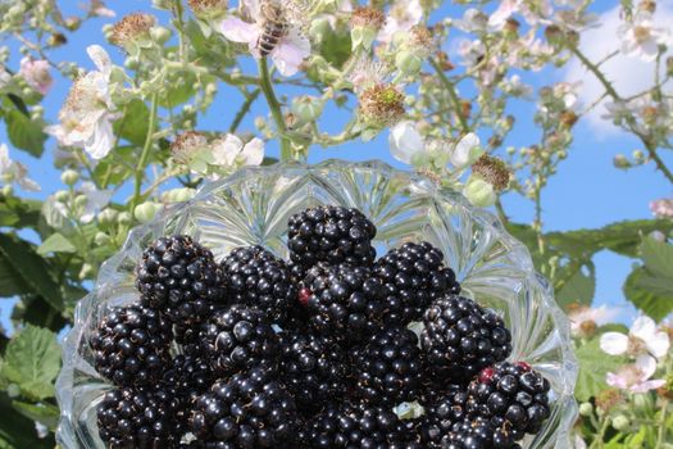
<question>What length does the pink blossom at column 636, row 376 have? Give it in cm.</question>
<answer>about 2.3 centimetres</answer>
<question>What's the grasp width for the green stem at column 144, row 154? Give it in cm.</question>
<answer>about 0.4 centimetres</answer>
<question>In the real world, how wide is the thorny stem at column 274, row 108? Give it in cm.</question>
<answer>about 0.4 centimetres</answer>
